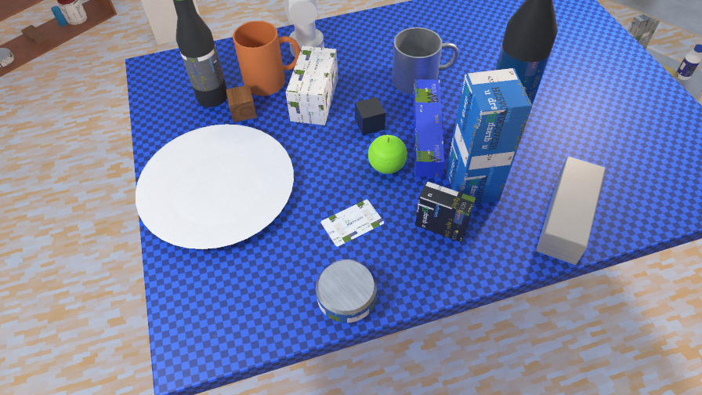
Is it more than 170cm from the camera to the block at pixel (x=370, y=116)?
No
What is the depth value of the box at pixel (x=444, y=211) (centimeters)? Number only.
76.9
Determine the distance from the block at pixel (x=370, y=116) to the card at pixel (x=352, y=222). In centimeters, please. Number only.
19.8
Estimate the camera's range to the surface at (x=374, y=41). In centimeters, please. Number only.
110.1
Is the card at pixel (x=352, y=222) more in the foreground than the surface at (x=504, y=134)?
No
